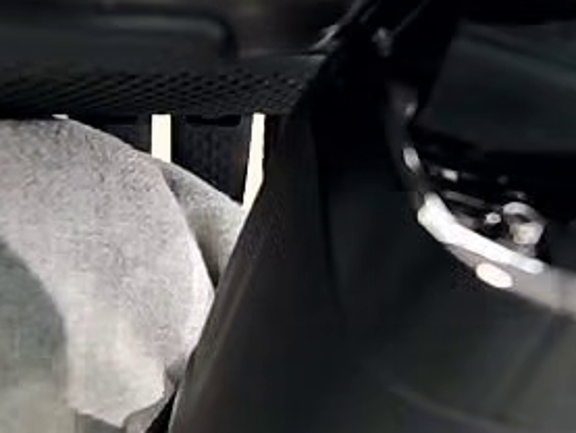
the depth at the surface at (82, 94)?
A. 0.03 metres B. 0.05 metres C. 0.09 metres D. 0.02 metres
C
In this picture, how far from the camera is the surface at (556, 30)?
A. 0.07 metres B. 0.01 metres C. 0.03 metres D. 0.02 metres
A
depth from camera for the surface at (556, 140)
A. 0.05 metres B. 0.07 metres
B
